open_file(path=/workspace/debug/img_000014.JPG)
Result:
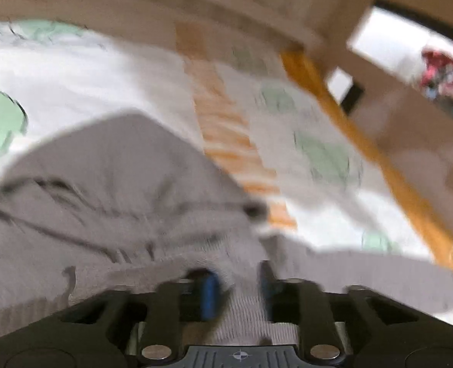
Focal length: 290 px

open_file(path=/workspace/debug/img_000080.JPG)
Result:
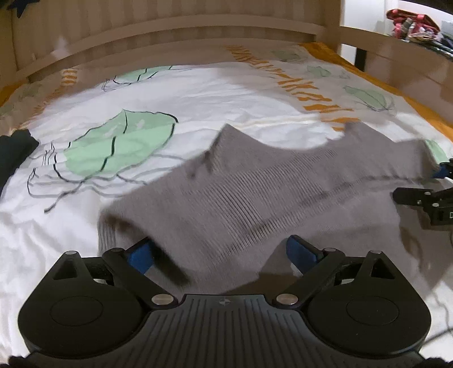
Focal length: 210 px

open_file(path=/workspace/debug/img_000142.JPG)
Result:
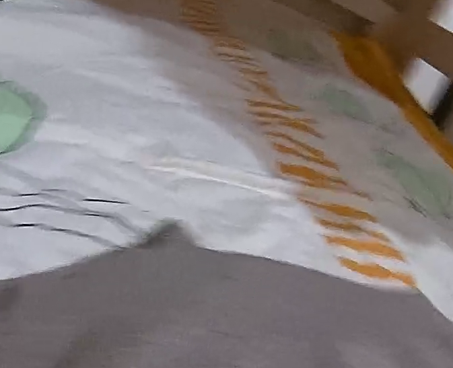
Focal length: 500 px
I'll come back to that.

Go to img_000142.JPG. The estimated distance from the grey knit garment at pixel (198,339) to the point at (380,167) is 531 mm.
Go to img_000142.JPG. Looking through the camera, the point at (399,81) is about 1181 mm away.
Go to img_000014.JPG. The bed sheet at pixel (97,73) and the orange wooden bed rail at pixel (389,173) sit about 687 mm from each other.
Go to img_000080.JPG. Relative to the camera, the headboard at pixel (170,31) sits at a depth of 827 mm.
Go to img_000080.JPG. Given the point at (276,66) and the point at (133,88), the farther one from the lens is the point at (276,66).
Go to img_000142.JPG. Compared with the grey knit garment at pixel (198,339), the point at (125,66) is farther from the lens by 385 mm.
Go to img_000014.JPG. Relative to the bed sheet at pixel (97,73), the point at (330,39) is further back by 657 mm.
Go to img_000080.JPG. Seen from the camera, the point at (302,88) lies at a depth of 473 mm.
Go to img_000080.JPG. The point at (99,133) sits 364 mm from the camera.
